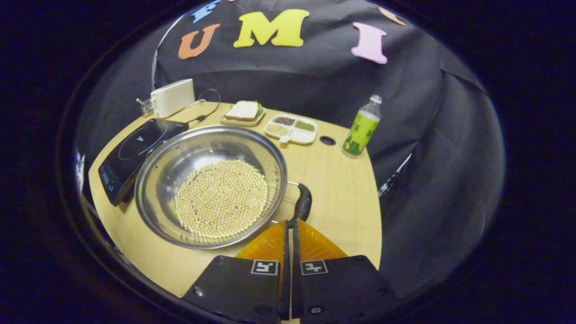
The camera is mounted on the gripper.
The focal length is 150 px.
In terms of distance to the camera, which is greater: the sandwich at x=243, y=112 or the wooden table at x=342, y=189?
The sandwich
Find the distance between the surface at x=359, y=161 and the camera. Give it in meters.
0.407 m
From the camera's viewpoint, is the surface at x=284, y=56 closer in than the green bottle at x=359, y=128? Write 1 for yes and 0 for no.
0
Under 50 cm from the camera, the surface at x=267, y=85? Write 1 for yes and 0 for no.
0
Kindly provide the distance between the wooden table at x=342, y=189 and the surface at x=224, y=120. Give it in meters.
0.442 m
